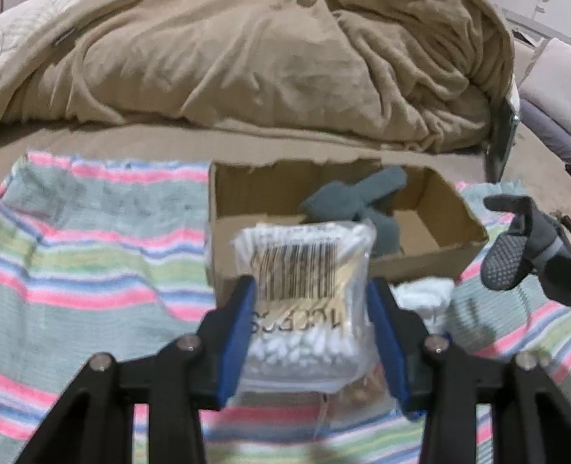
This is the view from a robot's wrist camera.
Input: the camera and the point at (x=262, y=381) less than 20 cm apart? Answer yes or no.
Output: yes
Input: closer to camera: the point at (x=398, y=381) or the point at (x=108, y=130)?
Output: point at (x=398, y=381)
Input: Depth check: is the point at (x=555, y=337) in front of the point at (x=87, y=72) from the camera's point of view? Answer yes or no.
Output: yes
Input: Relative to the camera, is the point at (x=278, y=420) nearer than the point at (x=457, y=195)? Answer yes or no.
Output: yes
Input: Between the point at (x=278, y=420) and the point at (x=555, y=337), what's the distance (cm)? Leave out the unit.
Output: 33.9
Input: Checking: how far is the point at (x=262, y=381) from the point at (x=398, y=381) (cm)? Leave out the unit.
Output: 5.8
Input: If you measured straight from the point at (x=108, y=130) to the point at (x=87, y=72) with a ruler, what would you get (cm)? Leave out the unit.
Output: 10.5
